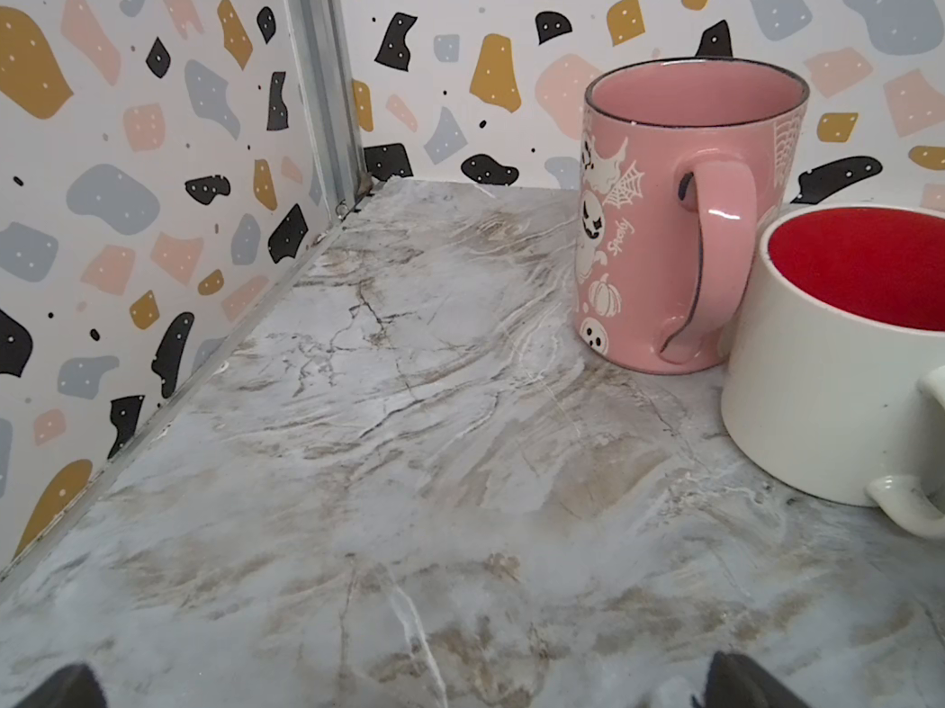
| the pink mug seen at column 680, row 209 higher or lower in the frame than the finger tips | higher |
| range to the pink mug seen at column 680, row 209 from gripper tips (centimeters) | 20.3 |
